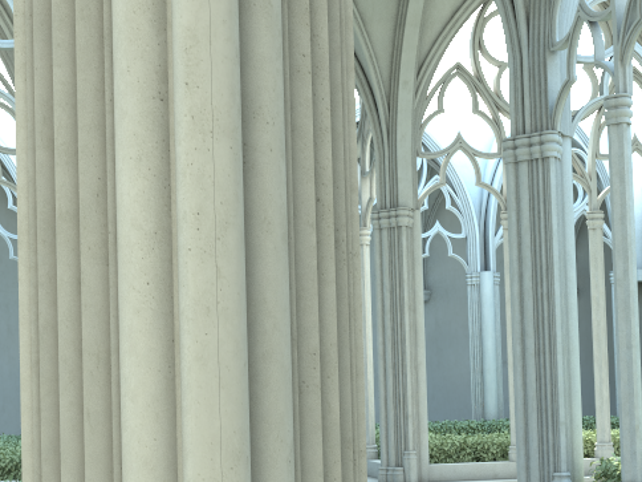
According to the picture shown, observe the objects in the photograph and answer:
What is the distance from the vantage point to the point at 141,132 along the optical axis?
2.19 metres

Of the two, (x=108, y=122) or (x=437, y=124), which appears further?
(x=437, y=124)

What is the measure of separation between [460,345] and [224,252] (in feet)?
91.7

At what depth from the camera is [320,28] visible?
2.44 m

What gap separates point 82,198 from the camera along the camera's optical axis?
225 centimetres

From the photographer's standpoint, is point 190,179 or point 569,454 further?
point 569,454

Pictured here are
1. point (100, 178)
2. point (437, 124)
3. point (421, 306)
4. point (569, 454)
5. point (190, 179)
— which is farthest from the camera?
point (437, 124)

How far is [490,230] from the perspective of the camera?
25.6m

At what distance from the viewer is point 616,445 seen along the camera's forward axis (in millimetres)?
17079

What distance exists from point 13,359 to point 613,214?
1963 centimetres

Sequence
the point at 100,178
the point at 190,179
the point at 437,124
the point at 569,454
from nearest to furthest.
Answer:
1. the point at 190,179
2. the point at 100,178
3. the point at 569,454
4. the point at 437,124

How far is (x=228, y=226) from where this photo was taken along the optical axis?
2.12 meters

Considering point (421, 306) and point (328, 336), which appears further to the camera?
point (421, 306)

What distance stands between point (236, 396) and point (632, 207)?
859 centimetres

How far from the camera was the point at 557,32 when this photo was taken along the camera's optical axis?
38.3 feet

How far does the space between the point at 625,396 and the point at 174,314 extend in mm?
8380

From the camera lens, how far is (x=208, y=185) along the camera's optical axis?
212 cm

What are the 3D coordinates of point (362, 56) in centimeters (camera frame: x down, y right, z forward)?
(-248, 55, 1627)

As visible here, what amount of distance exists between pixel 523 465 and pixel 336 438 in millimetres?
9456

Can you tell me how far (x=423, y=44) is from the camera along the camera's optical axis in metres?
16.2

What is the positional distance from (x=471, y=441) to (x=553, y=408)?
18.5 feet

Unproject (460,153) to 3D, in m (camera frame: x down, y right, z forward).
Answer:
(-1.92, 3.09, 26.71)

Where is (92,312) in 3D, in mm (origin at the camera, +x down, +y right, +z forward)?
(136, -437, 2224)
